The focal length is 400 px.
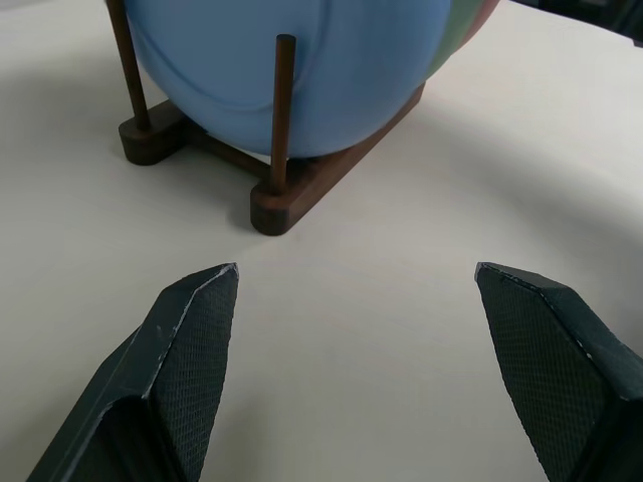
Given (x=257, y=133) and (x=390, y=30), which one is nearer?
(x=390, y=30)

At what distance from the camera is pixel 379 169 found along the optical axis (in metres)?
0.26

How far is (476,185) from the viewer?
0.27m

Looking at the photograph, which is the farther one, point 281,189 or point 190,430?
point 281,189

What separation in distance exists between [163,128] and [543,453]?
233 millimetres

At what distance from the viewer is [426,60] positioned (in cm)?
16.4

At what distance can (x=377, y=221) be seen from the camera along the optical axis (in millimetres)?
230

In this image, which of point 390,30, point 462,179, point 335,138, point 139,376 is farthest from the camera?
point 462,179

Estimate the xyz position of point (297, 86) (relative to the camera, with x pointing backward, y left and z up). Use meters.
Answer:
(-0.166, 0.010, 0.066)

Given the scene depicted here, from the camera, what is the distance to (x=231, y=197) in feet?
0.74

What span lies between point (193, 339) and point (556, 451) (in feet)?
0.22

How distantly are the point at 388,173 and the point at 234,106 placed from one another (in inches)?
4.46

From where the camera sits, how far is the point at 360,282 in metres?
0.20

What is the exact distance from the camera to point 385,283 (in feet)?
0.65

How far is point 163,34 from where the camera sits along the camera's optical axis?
0.19 m

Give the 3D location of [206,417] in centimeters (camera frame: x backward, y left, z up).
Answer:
(-7.7, 2.2, -3.4)

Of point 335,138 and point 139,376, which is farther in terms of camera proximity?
point 335,138

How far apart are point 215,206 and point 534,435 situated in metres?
0.18

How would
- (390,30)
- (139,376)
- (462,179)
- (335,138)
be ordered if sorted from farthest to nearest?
(462,179) > (335,138) > (390,30) > (139,376)

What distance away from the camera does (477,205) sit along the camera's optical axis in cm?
25.1

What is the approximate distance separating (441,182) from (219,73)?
0.15 metres

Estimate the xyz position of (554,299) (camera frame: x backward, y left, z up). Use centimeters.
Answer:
(-7.2, -4.2, -1.0)

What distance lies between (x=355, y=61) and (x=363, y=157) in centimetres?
11.8
